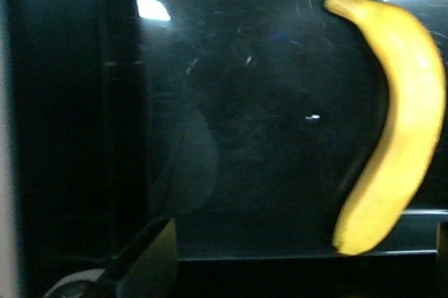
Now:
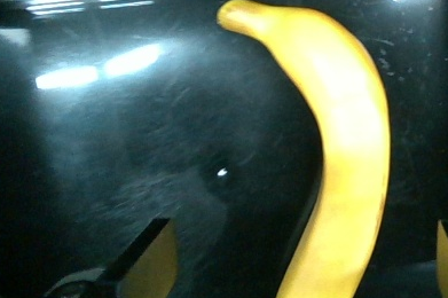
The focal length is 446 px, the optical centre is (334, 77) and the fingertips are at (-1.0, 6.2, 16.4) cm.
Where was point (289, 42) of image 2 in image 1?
[381, 28]
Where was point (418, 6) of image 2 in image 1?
out of view
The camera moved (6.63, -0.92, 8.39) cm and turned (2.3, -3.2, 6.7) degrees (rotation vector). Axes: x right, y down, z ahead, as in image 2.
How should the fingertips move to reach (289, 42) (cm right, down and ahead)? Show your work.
In image 1: (381, 28)
Lens distortion: small
Corrected for the turn = (381, 28) rotated by (-2.3, 3.2, -6.7) degrees = (401, 39)
Shift in x = 401 - 289 = 112 px
Pixels from centre = 401 - 334 = 67 px
Depth = (focal length * move right - pixels from centre * move ahead) / shift = (446 * 6.63 - 67 * 8.39) / 112 = (2956.98 - 562.13) / 112 = 2394.85 / 112 = 21.4 cm
Right of the camera = (x - centre x) * depth / focal length = (289 - 334) * 21.4 / 446 = -2.2 cm
Down from the camera = (y - centre y) * depth / focal length = (42 - 77) * 21.4 / 446 = -1.7 cm
Offset = (right, down, depth) - fingertips = (-2.2, -1.7, 21.4) - (-1.0, 6.2, 16.4) = (-1.2, -7.9, 5.0) cm
Between the fingers? no
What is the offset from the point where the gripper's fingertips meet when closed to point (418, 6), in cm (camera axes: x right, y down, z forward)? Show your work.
In image 1: out of view, so can't triangulate
Depth: about 24.3 cm
Right of the camera = (x - centre x) * depth / focal length = (418 - 334) * 24.3 / 446 = 4.6 cm
Down from the camera = (y - centre y) * depth / focal length = (6 - 77) * 24.3 / 446 = -3.9 cm
Offset = (right, down, depth) - fingertips = (4.6, -3.9, 24.3) - (-1.0, 6.2, 16.4) = (5.6, -10.1, 7.9) cm
Between the fingers? no
